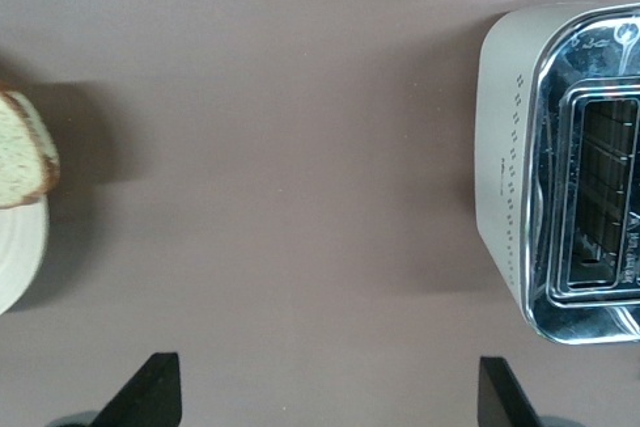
> If the toaster at (618, 111) should be pushed toward the bread at (1, 157), do the fingers go on its right or left side in the camera image?
A: left
B: right
B
> If the toaster at (618, 111) were shoved sideways into the bread at (1, 157), which side of the toaster at (618, 111) would take the hit, left or right, as the camera sees it?
A: left
B: right
A
